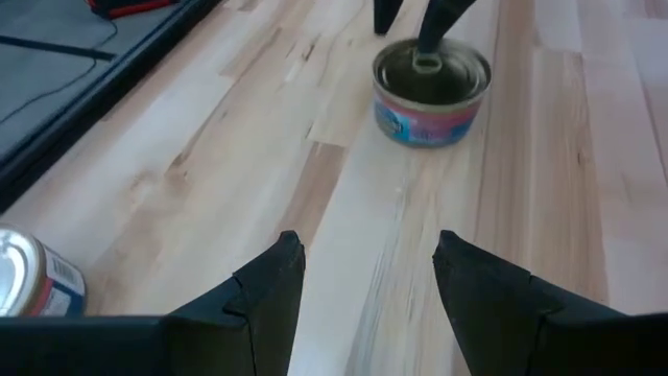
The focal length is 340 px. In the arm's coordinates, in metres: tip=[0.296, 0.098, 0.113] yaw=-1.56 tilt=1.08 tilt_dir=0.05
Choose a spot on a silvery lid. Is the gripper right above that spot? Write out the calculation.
Silvery lid: at (19, 251)
Spot straight below the gripper: (370, 346)
Gap right in the picture ≈ -0.185 m
Gap up in the picture ≈ 0.038 m
Picture right, in the arm's axes = (cos(yaw), sin(yaw)) = (cos(-1.56), sin(-1.56)) = (0.011, -1.000)
Picture up, in the arm's axes = (-sin(yaw), cos(yaw)) = (1.000, 0.011)
Move = gap right * picture right + gap up * picture up = -0.185 * (0.011, -1.000) + 0.038 * (1.000, 0.011) = (0.036, 0.185) m
New position = tip + move = (0.296, 0.098) + (0.036, 0.185) = (0.332, 0.283) m
Length of the move = sqrt(0.036^2 + 0.185^2) = 0.188 m
Lined up (within 0.02 m)? 0.188 >= 0.02, so no
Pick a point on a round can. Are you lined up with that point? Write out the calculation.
Round can: at (428, 103)
Spot straight below the gripper: (370, 346)
Gap right in the picture ≈ 0.053 m
Gap up in the picture ≈ 0.148 m
Picture right, in the arm's axes = (cos(yaw), sin(yaw)) = (cos(-1.56), sin(-1.56)) = (0.011, -1.000)
Picture up, in the arm's axes = (-sin(yaw), cos(yaw)) = (1.000, 0.011)
Move = gap right * picture right + gap up * picture up = 0.053 * (0.011, -1.000) + 0.148 * (1.000, 0.011) = (0.149, -0.051) m
New position = tip + move = (0.296, 0.098) + (0.149, -0.051) = (0.445, 0.047) m
Length of the move = sqrt(0.149^2 + (-0.051)^2) = 0.157 m
Lined up (within 0.02 m)? 0.157 >= 0.02, so no
